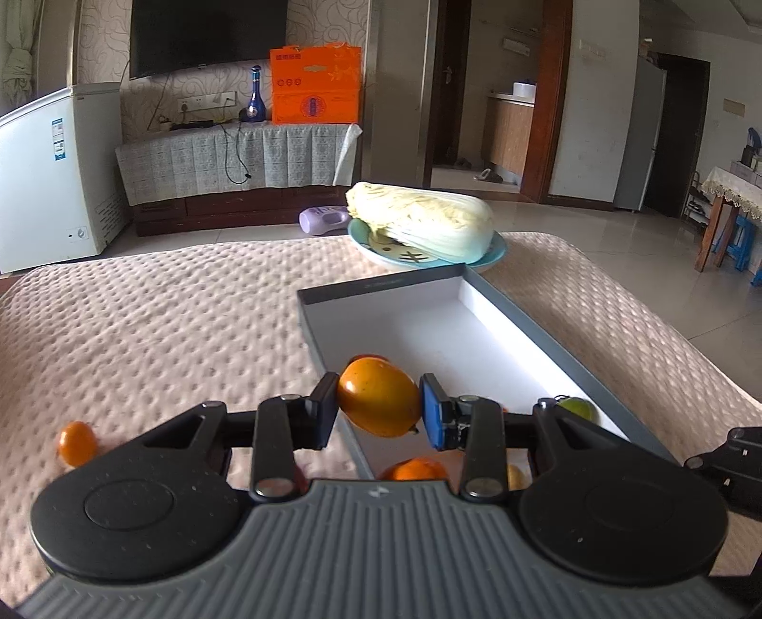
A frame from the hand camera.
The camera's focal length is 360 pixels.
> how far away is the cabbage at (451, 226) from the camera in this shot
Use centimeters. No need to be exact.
40 cm.
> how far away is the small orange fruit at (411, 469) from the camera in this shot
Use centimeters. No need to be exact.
17 cm.
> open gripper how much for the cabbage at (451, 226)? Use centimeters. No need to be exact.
7 cm.
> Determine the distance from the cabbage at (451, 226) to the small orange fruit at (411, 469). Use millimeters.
297 mm.
